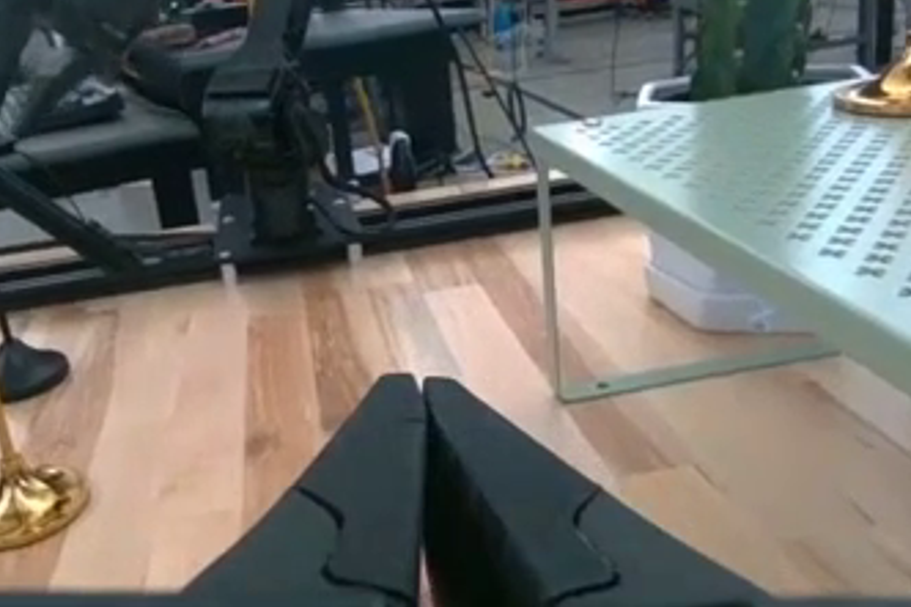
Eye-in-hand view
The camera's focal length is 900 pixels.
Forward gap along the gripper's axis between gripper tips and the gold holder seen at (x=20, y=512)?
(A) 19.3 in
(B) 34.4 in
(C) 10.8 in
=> C
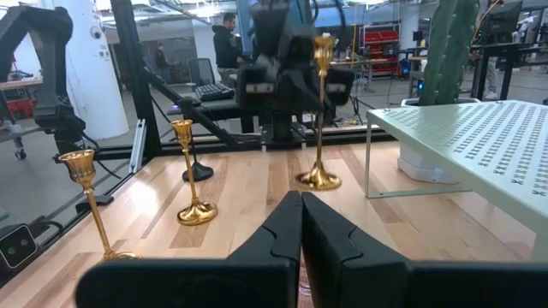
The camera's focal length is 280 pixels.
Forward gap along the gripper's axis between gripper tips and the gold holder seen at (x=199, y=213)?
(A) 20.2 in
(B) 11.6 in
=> B
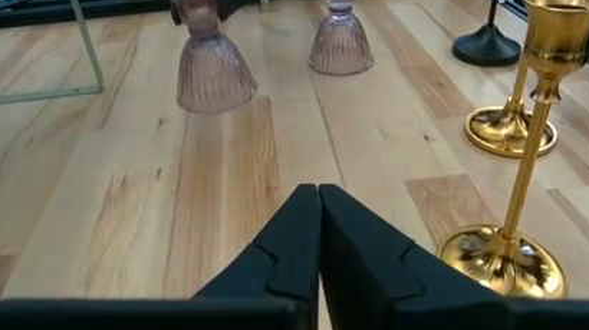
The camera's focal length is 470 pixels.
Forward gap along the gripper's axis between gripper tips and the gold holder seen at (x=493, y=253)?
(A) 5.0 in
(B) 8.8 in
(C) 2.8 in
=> A
